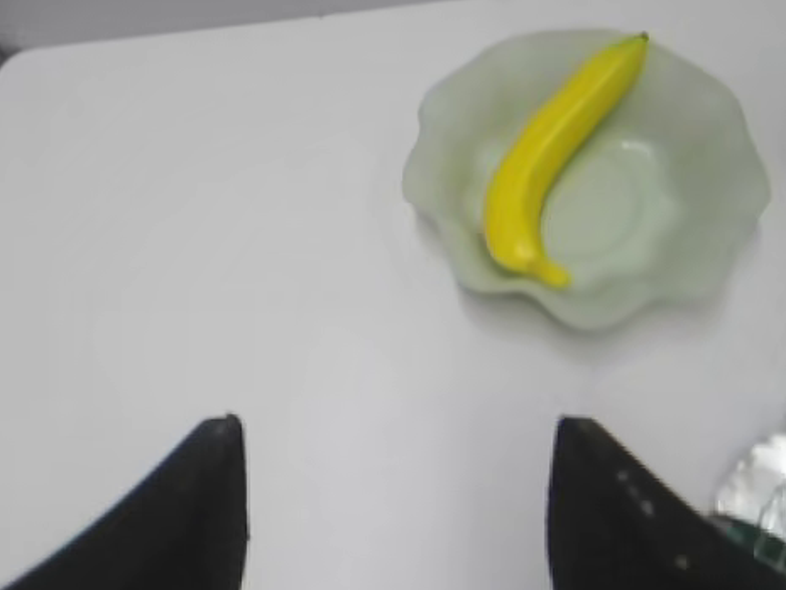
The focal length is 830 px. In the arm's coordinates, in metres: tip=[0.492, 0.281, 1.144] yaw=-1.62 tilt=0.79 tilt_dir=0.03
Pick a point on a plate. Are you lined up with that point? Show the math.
Plate: pixel (714, 240)
Spot straight below the gripper: (438, 587)
Error right in the image: about 0.169 m
Error up in the image: about 0.190 m
Image right, in the arm's axes = (cos(yaw), sin(yaw)) = (cos(-1.62), sin(-1.62)) = (-0.049, -0.999)
Image up, in the arm's axes = (-sin(yaw), cos(yaw)) = (0.999, -0.049)
Move = error right * image right + error up * image up = 0.169 * (-0.049, -0.999) + 0.190 * (0.999, -0.049) = (0.182, -0.178) m
Goal = tip + move = (0.492, 0.281) + (0.182, -0.178) = (0.674, 0.103) m
Length of the move = sqrt(0.182^2 + (-0.178)^2) = 0.255 m
Lined up (within 0.02 m)? 0.255 >= 0.02, so no
